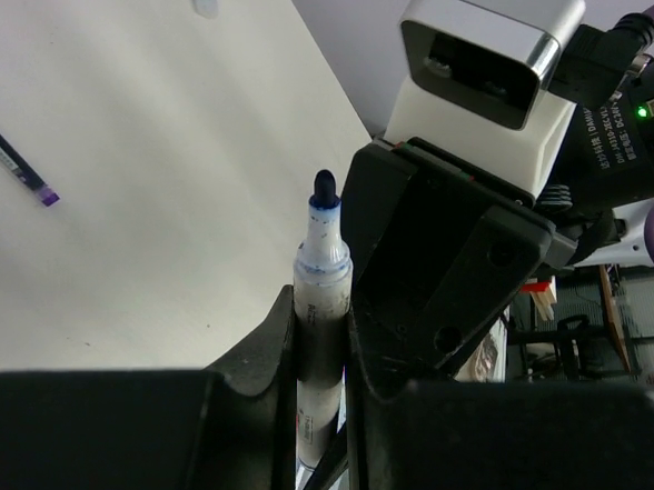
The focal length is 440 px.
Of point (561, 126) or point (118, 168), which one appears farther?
point (118, 168)

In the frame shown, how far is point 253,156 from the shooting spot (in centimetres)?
44.4

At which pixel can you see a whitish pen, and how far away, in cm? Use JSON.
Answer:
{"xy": [320, 271], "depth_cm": 10.2}

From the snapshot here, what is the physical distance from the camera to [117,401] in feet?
0.110

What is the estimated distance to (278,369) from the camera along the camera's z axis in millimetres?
81

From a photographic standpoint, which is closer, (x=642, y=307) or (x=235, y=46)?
(x=235, y=46)

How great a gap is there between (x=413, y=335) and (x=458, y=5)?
10.2 cm

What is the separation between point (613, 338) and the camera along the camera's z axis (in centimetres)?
304.1

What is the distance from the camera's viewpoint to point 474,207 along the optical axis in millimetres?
145

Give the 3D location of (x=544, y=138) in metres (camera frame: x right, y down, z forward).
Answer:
(0.069, -0.034, 0.138)

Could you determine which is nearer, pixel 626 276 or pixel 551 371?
pixel 551 371

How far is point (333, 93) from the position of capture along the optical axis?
0.608 m

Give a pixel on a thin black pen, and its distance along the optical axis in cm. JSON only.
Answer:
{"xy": [3, 155], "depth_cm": 25.7}

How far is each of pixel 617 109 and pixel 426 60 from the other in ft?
0.323

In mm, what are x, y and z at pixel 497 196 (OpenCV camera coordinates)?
(56, -16, 143)

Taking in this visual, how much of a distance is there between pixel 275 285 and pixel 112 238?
0.167 meters

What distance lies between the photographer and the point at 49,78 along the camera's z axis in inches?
11.53

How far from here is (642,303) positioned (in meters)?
4.031

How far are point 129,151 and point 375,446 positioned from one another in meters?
0.333
